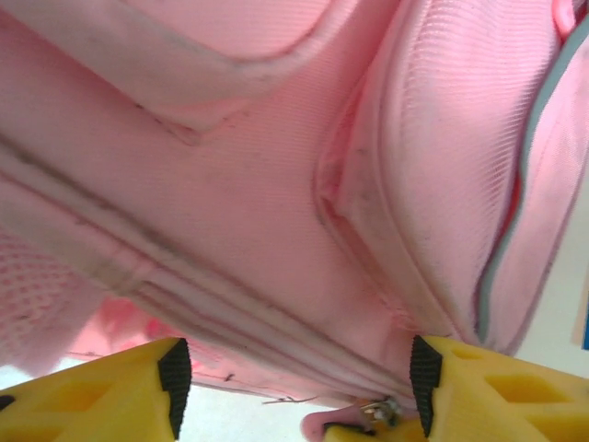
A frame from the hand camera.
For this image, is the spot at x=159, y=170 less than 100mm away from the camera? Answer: Yes
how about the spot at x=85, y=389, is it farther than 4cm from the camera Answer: Yes
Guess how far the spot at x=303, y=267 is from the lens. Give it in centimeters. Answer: Maybe 9.9cm.
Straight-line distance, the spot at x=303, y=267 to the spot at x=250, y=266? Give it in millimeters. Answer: ~16mm
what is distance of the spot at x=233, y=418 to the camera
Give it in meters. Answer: That's 0.222m.
